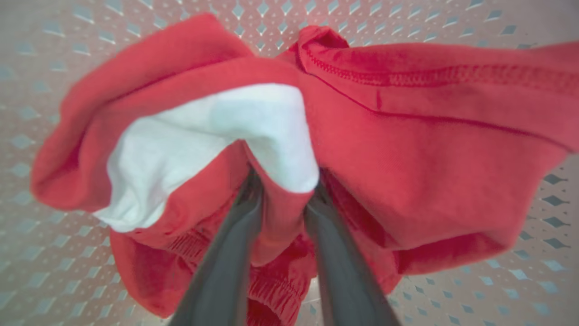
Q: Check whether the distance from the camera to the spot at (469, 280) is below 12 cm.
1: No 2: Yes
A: 1
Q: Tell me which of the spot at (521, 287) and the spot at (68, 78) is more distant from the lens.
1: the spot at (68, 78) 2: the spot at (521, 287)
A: 2
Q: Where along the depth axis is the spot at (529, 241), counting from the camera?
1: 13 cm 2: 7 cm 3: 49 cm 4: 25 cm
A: 1
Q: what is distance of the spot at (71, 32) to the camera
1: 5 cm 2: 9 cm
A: 2
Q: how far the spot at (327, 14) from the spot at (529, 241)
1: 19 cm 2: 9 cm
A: 1
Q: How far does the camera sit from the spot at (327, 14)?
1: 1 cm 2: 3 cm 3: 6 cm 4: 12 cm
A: 4
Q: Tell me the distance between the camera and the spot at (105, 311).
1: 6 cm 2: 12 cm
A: 2
